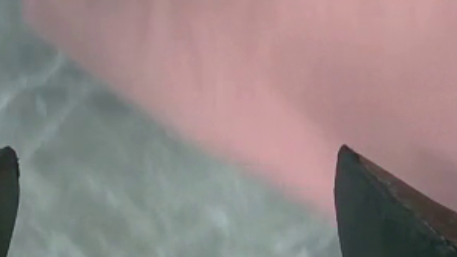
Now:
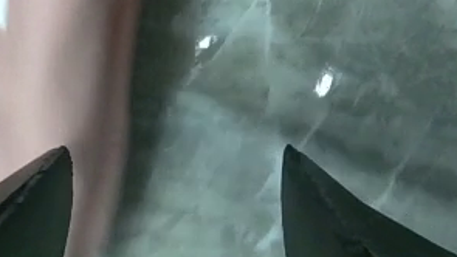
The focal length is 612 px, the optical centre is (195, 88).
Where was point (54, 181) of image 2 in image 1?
on the gripper
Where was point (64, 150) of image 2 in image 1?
on the gripper
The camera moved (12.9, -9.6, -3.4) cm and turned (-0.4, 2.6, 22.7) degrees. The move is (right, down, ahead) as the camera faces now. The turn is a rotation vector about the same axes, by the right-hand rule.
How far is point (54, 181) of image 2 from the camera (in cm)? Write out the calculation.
Same point in image 1: it moves with the camera, so can't triangulate
Depth ≈ 13.1 cm
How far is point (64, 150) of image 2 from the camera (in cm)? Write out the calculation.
Same point in image 1: it moves with the camera, so can't triangulate
Depth ≈ 14.3 cm
